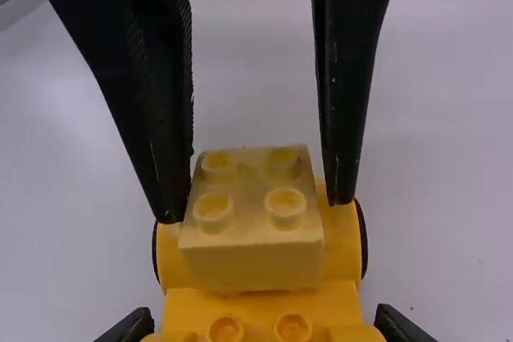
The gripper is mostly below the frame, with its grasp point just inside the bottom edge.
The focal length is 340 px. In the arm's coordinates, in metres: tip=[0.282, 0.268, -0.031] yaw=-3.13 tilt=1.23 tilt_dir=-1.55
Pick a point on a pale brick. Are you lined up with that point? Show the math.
Pale brick: pixel (251, 257)
Where the gripper would land, going straight down: (264, 325)
Offset right in the picture ≈ -0.002 m
Offset up in the picture ≈ 0.004 m
Picture right, in the arm's axes = (cos(yaw), sin(yaw)) = (cos(-3.13), sin(-3.13)) = (-1.000, -0.012)
Picture up, in the arm's axes = (-sin(yaw), cos(yaw)) = (0.012, -1.000)
Move = offset right * picture right + offset up * picture up = -0.002 * (-1.000, -0.012) + 0.004 * (0.012, -1.000) = (0.002, -0.004) m
Target = tip + move = (0.282, 0.268) + (0.002, -0.004) = (0.284, 0.264) m
Distance to move = sqrt(0.002^2 + (-0.004)^2) = 0.004 m
Lined up (within 0.02 m)? 0.004 < 0.02, so yes
